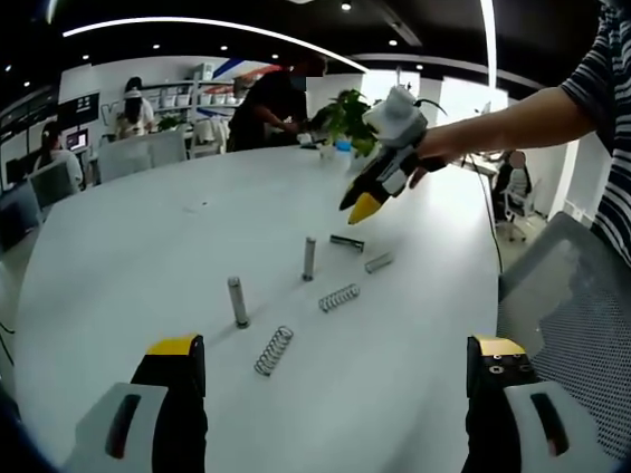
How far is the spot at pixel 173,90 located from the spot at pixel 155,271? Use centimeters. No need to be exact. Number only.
413
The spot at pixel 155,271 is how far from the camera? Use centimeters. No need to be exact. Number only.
28
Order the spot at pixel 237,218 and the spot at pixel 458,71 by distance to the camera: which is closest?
spot at pixel 237,218
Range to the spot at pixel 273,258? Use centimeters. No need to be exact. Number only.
34
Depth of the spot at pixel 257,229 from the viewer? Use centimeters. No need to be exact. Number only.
42
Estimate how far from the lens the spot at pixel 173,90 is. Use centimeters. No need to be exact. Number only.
283
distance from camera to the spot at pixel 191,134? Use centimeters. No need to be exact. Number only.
233
